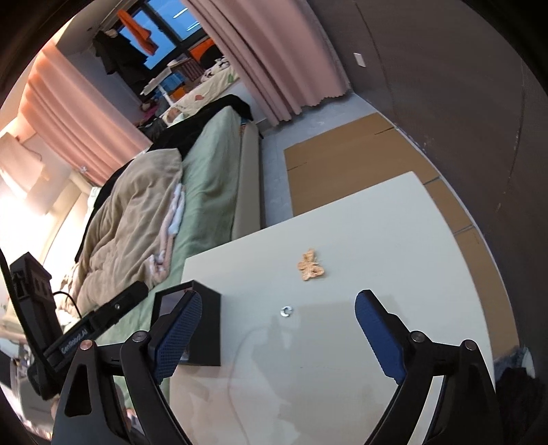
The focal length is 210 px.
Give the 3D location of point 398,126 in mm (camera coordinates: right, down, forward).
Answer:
(652, -584, 888)

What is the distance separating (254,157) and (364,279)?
1.043 metres

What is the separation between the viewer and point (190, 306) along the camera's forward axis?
0.095 m

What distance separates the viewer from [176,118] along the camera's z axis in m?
1.210

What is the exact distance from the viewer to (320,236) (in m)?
0.278

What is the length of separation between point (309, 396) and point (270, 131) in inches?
68.05

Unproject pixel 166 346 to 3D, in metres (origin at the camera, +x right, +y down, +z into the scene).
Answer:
(-0.045, 0.045, 0.069)

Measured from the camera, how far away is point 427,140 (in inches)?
25.79

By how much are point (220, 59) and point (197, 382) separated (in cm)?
180.4

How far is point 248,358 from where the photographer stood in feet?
0.767

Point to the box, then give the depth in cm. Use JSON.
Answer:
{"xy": [206, 329], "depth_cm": 25.3}

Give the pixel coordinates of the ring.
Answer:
(286, 310)

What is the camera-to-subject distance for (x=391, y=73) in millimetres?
615

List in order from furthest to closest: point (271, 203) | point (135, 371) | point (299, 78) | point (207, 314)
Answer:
point (299, 78), point (271, 203), point (207, 314), point (135, 371)

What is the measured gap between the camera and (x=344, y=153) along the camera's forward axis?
1001mm

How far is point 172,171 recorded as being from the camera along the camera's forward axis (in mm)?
661

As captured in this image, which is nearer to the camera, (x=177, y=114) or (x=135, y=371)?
(x=135, y=371)

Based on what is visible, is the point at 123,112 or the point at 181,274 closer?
the point at 181,274

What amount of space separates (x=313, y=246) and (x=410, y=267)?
128 mm
